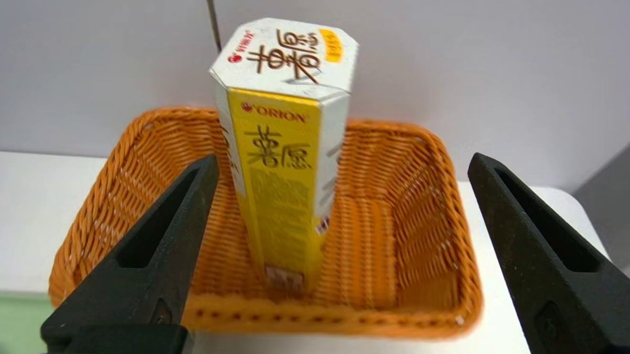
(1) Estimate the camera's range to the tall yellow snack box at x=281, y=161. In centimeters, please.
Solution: Around 16.4 centimeters
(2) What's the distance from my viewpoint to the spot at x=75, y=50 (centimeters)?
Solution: Around 30.0 centimeters
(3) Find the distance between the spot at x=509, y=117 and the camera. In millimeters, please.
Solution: Around 341 millimeters
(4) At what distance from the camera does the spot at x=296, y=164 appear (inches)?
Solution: Around 6.4 inches
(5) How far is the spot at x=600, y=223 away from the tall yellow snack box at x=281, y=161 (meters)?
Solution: Around 0.545 meters
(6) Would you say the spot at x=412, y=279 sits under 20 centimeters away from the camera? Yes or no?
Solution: No
